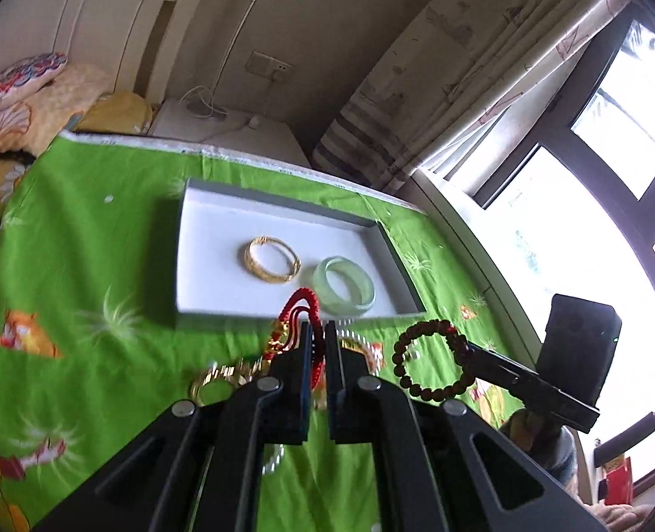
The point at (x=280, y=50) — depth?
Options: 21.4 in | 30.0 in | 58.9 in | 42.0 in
30.0 in
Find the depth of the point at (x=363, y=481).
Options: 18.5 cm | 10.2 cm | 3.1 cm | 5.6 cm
18.5 cm
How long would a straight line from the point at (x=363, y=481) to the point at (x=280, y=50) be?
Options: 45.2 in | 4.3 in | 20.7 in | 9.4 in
45.2 in
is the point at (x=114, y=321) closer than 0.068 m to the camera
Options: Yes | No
No
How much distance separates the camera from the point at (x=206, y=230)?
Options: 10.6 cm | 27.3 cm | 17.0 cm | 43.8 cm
27.3 cm
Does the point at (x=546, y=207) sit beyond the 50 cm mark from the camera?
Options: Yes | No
Yes
